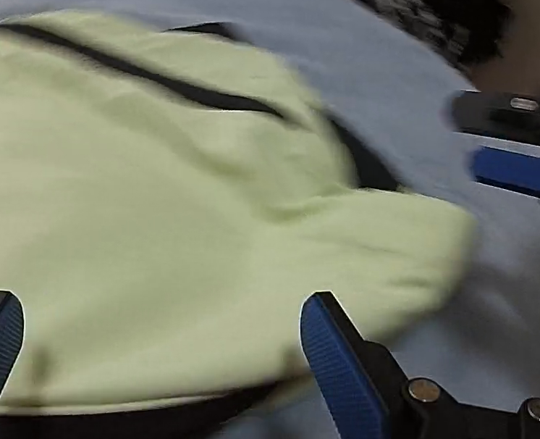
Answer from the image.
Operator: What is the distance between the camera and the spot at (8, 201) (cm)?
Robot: 18.5
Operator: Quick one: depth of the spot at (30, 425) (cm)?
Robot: 14.2
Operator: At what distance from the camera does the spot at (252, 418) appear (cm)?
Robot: 19.1
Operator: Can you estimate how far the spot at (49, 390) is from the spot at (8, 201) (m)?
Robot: 0.097
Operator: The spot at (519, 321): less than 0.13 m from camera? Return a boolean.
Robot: false
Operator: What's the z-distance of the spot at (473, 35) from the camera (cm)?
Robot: 82.2
